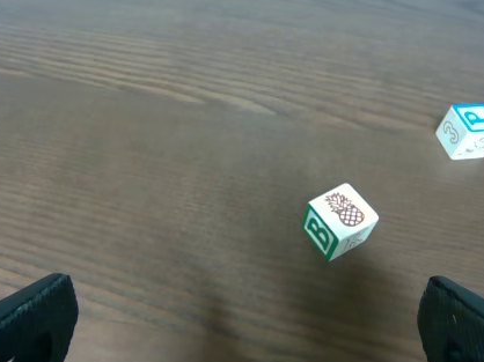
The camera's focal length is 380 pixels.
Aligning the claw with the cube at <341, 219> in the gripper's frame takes 6 cm right and 5 cm down.
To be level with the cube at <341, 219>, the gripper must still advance 11 cm.
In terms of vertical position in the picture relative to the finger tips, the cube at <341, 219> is further up.
